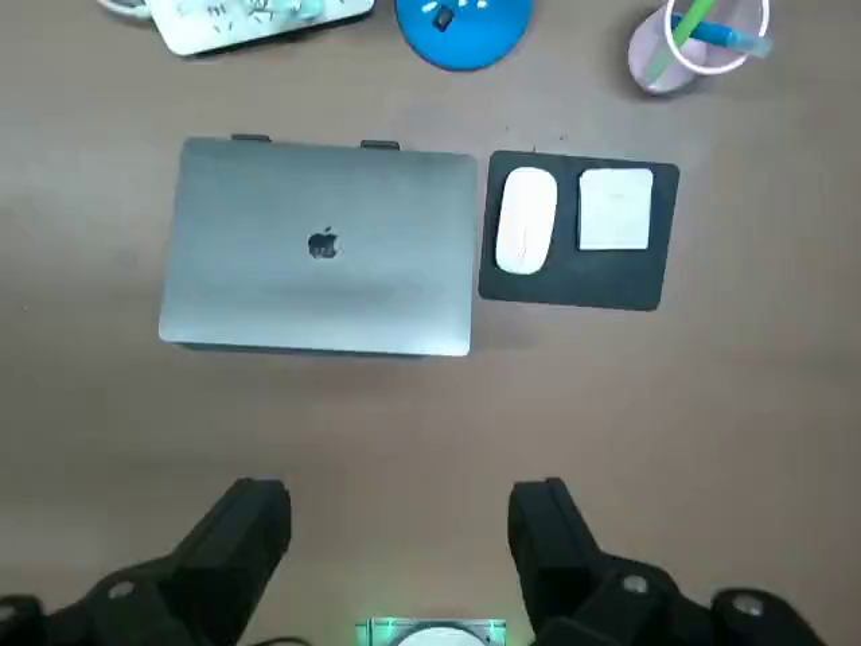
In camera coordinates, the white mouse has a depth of 554 millimeters.
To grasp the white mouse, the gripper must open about 57 millimeters.
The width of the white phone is 77 millimeters.
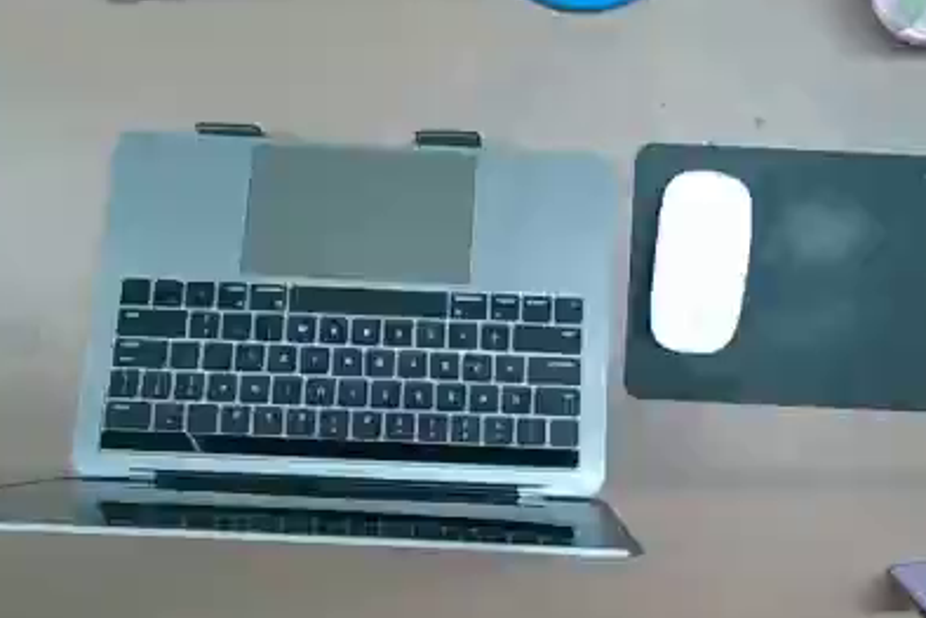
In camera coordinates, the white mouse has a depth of 562 millimeters.
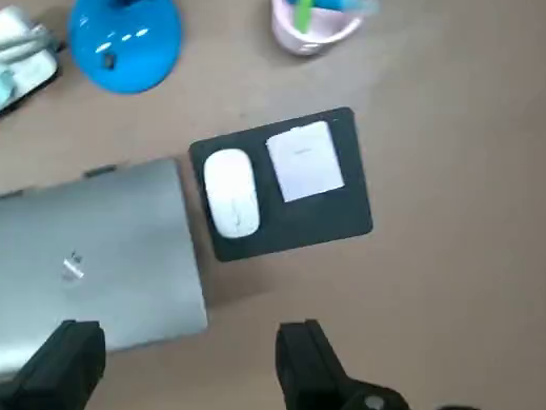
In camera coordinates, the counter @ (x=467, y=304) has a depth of 531 millimeters.
